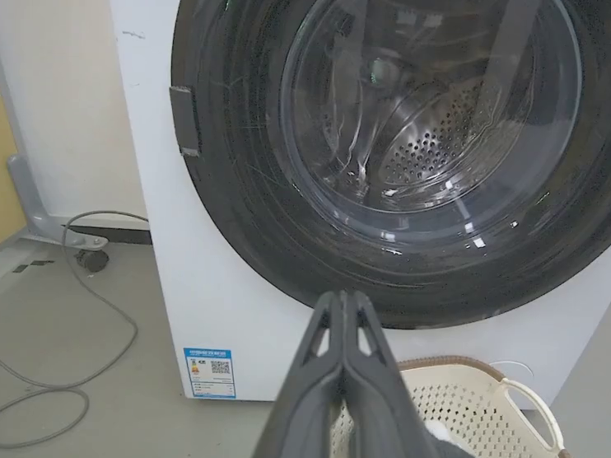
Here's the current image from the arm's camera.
With pixel x increasing to the right, is the image centre's x minus the washing machine at (412, 148)'s x-coordinate negative or positive?
A: negative
B: positive
A
Could the gripper sweep through the whole right half of the photo and hit the washing machine at (412, 148)?
A: yes
B: no
A
